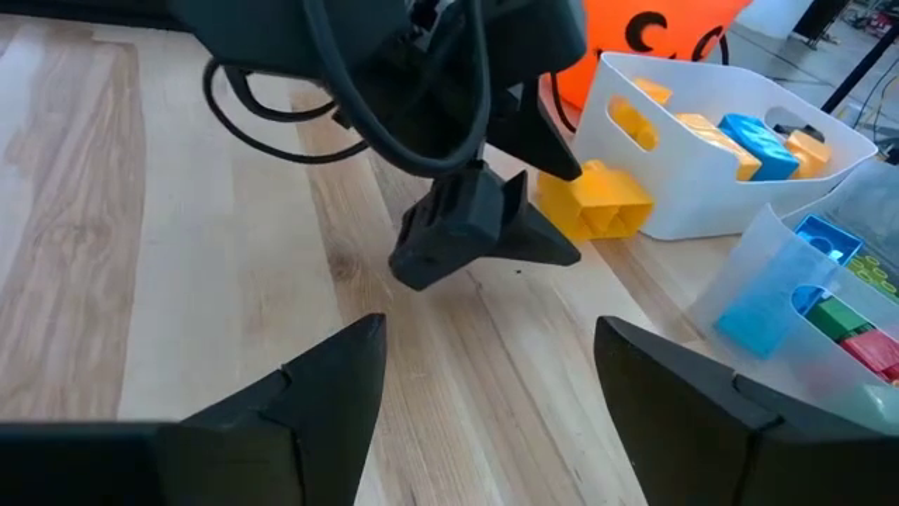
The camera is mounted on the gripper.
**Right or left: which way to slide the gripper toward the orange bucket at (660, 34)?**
right

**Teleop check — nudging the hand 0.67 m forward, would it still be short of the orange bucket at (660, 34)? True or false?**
false

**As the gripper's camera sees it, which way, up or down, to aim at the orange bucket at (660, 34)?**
up

